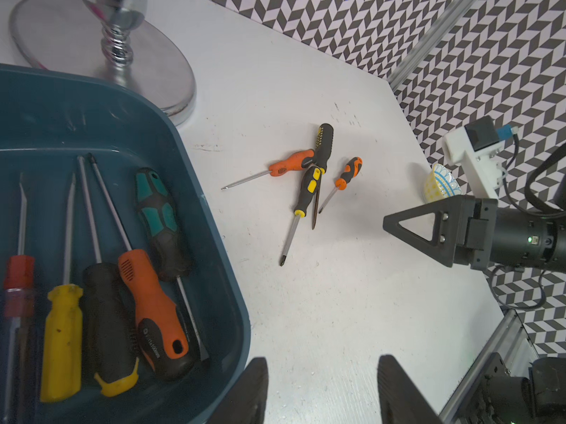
### distance from camera to the spot at (276, 339), in cm? Roughly is fine. Write numbers in words.
twenty-five centimetres

### How far from the camera would you say the storage box at (209, 227) is, in cm? Roughly is fine. Write numbers in words.
twenty centimetres

### Which object has the greater depth, the spot at (295, 287) or the spot at (193, 46)?
the spot at (193, 46)

### Depth of the spot at (548, 93) from the viewer, in cm? Roughly is fine. Write numbers in words.
forty-eight centimetres

